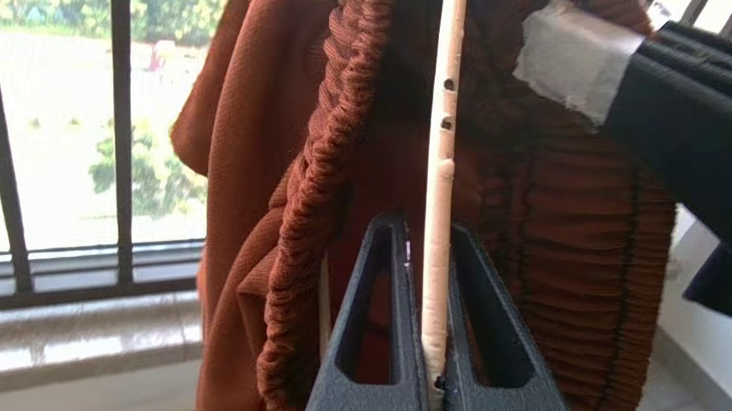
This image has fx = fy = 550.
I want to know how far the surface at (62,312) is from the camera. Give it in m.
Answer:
0.81 m
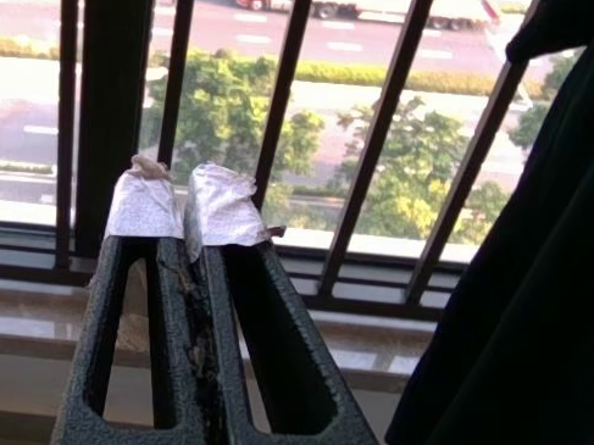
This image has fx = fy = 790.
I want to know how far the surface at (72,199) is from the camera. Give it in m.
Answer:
1.06 m
